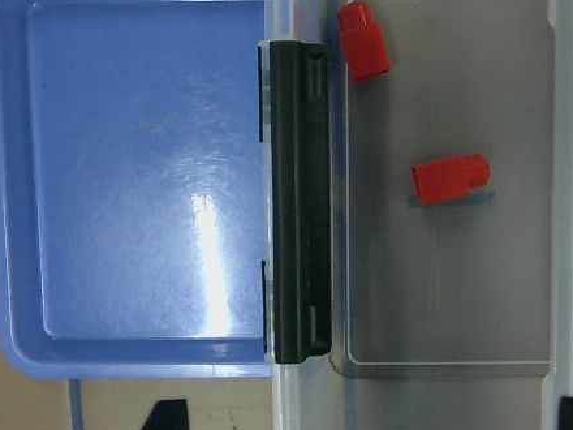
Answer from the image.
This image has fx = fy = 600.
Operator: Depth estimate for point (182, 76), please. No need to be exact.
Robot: The camera is 498 millimetres from point (182, 76).
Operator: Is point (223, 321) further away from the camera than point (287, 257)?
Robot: Yes.
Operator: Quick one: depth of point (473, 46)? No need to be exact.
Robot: Roughly 473 millimetres from the viewpoint.
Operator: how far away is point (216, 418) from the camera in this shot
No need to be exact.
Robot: Depth: 536 millimetres.
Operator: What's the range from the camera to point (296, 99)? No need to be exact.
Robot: 326 millimetres.
